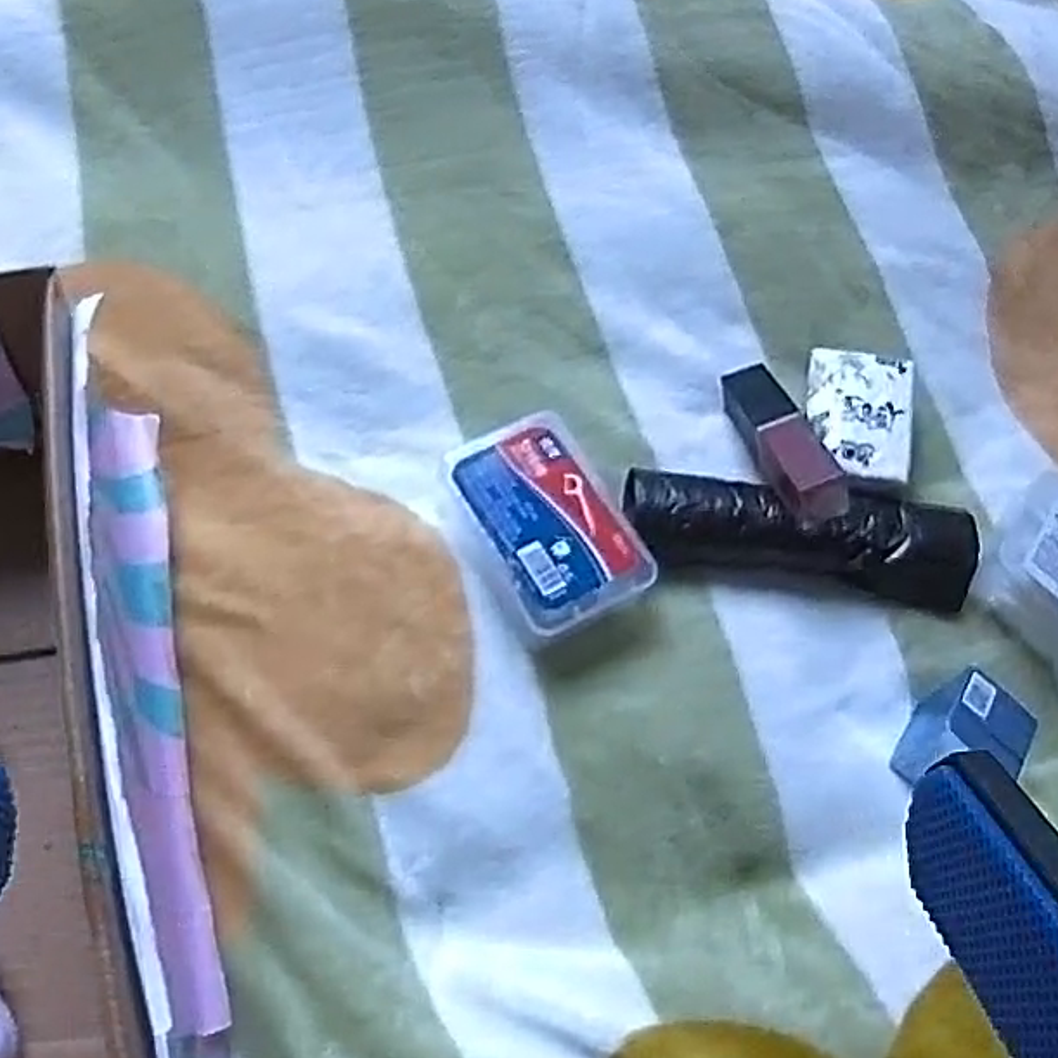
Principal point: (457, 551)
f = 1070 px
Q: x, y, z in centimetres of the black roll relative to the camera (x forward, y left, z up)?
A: 39.4, -12.5, -3.2
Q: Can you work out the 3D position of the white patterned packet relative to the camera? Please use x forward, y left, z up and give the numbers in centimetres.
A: 42.1, -16.4, 1.8
